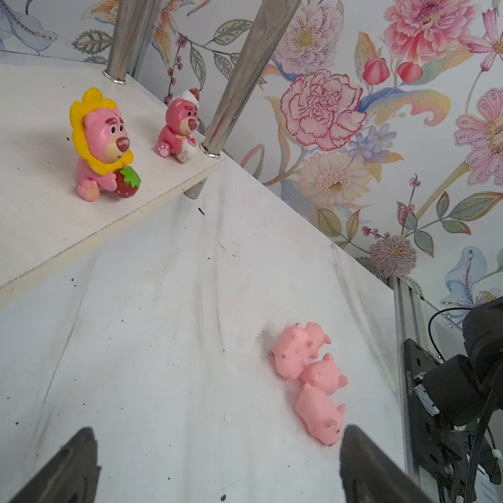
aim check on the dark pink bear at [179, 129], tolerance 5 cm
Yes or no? no
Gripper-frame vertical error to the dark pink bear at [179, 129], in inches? 2.5 in up
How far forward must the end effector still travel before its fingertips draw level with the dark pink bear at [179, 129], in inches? roughly 11.3 in
